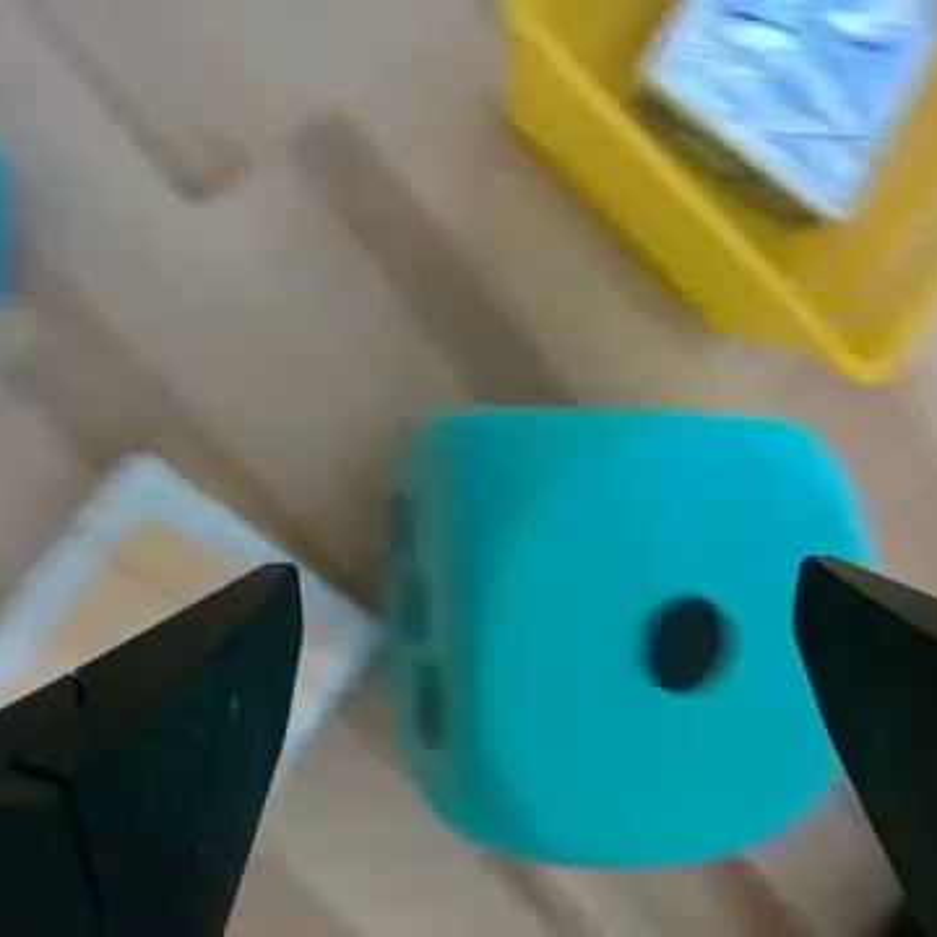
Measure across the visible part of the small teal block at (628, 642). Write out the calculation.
True size ≈ 7.8 cm
Edges: (625, 868), (633, 412)
Size in pixels = √((633 − 625)² + (868 − 412)²) = 456 px
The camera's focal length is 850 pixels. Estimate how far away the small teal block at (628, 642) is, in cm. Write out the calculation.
Distance = focal length × true size ÷ size in pixels = 850 × 7.8 ÷ 456 = 14.5 cm
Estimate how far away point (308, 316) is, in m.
0.205
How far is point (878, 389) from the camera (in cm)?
25.1
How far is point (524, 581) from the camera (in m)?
0.137
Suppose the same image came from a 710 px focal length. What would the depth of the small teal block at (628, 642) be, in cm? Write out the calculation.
Distance = focal length × true size ÷ size in pixels = 710 × 7.8 ÷ 456 = 12.1 cm
